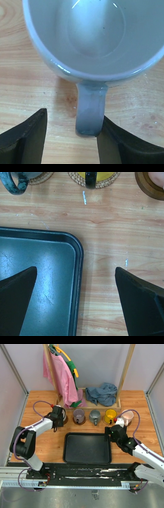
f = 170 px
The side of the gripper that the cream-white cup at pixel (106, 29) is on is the right.
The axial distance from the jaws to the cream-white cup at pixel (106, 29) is 0.064 m.
